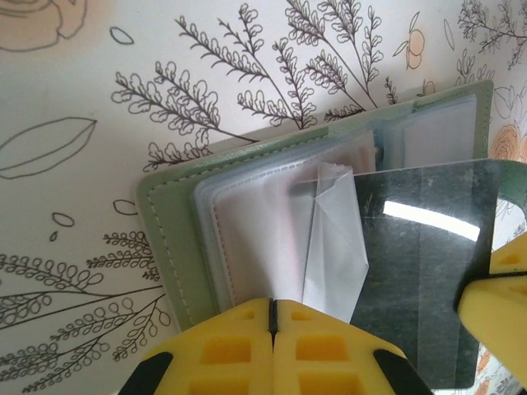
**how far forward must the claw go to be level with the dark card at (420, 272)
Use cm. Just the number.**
1.2

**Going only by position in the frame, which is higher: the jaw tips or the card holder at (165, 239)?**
the card holder at (165, 239)

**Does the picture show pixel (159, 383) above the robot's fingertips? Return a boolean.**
false

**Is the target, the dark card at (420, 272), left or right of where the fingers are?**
right

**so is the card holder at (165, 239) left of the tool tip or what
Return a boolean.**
true

